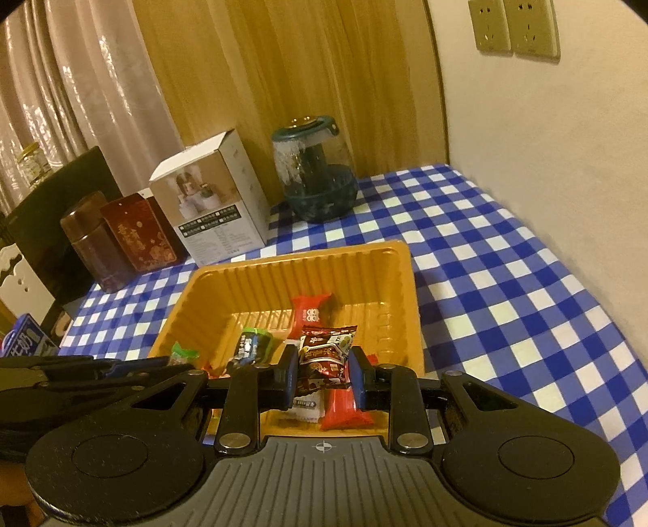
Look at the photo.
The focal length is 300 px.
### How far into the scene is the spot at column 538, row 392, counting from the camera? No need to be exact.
I'd estimate 21 cm.

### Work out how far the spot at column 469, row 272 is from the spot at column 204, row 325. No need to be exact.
It's about 33 cm.

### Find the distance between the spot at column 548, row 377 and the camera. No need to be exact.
Maybe 22 cm.

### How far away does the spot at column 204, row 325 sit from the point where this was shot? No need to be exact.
The depth is 36 cm.

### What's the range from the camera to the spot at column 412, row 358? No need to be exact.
Roughly 21 cm from the viewpoint.

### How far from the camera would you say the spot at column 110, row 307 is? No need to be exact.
Around 49 cm.

